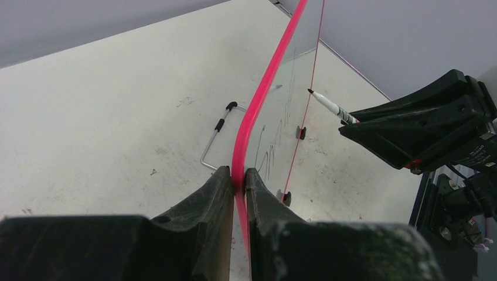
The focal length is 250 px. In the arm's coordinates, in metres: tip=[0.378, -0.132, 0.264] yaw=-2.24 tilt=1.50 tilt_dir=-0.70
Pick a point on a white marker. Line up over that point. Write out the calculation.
White marker: pixel (337, 110)
Going straight down, the gripper lands at: (178, 254)
Error right in the image ≈ 0.127 m
Error up in the image ≈ 0.122 m
Image right, in the arm's axes = (cos(yaw), sin(yaw)) = (cos(-2.24), sin(-2.24)) = (-0.620, -0.784)
Image up, in the arm's axes = (-sin(yaw), cos(yaw)) = (0.784, -0.620)
Move = error right × image right + error up × image up = 0.127 × (-0.620, -0.784) + 0.122 × (0.784, -0.620) = (0.017, -0.175) m
Goal = tip + move = (0.378, -0.132) + (0.017, -0.175) = (0.395, -0.307) m
Length of the move = √(0.017² + (-0.175)²) = 0.176 m
Lined up already (within 0.02 m)? 0.176 ≥ 0.02, so no
